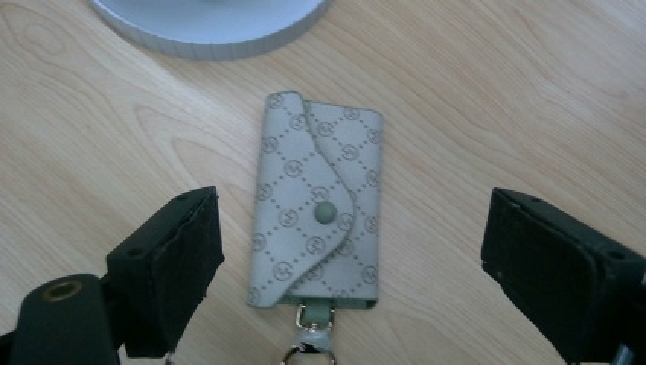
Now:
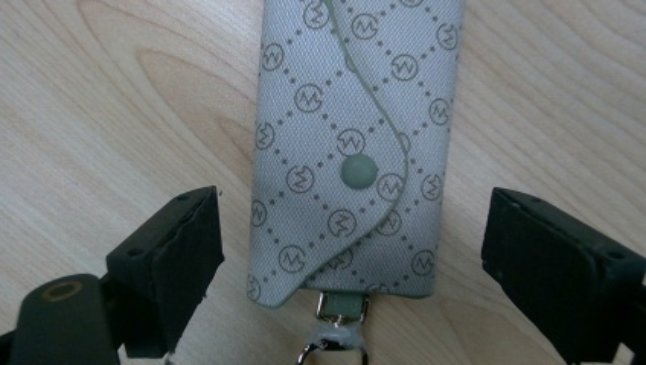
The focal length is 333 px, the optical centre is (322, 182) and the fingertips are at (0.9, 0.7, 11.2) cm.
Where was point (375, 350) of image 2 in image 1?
[340, 357]
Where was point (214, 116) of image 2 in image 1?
[225, 184]
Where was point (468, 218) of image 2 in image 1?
[398, 251]
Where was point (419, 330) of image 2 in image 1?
[372, 338]
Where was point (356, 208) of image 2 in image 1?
[325, 236]
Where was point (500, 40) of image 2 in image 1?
[406, 140]
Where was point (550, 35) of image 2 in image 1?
[435, 138]
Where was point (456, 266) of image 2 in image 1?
[393, 286]
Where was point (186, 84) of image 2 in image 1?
[207, 163]
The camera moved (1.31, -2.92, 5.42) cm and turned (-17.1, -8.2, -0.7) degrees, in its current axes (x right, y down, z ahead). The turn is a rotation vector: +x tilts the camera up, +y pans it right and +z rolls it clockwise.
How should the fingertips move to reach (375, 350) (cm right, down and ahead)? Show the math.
Same point in image 1: (340, 357)
Lens distortion: small
Corrected for the turn = (340, 357) rotated by (17.1, 8.2, 0.7) degrees = (383, 247)
Disparity in y = 247 - 350 = -103 px
Pixels from centre = 247 - 182 = 65 px
Depth = (focal length × move down - pixels from centre × move ahead) / disparity = (333 × (-2.92) - 65 × 5.42) / (-103) = (-972.36 - 352.3) / (-103) = -1324.66 / (-103) = 12.9 cm
Right of the camera ≈ 2.1 cm
Down from the camera ≈ 6.7 cm
From the fingertips = (right, down, depth) - fingertips = (2.1, 6.7, 12.9) - (0.9, 0.7, 11.2) = (1.2, 6.0, 1.7) cm
If I closed now, would that point be between the fingertips? no
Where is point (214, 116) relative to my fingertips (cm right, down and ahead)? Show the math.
Same point in image 1: (225, 184)
Lens distortion: small
Corrected for the turn = (225, 184) rotated by (17.1, 8.2, 0.7) degrees = (273, 82)
Disparity in x = 273 - 214 = 59 px
Pixels from centre = 273 - 322 = -49 px
Depth = (focal length × move right - pixels from centre × move ahead) / disparity = (333 × 1.31 - (-49) × 5.42) / 59 = (436.23 - (-265.58)) / 59 = 701.81 / 59 = 11.9 cm
Right of the camera = (x - centre x) × depth / focal length = (214 - 322) × 11.9 / 333 = -3.9 cm
Down from the camera = (y - centre y) × depth / focal length = (116 - 182) × 11.9 / 333 = -2.4 cm
From the fingertips = (right, down, depth) - fingertips = (-3.9, -2.4, 11.9) - (0.9, 0.7, 11.2) = (-4.8, -3.1, 0.7) cm
If I closed now, would that point be between the fingertips? no
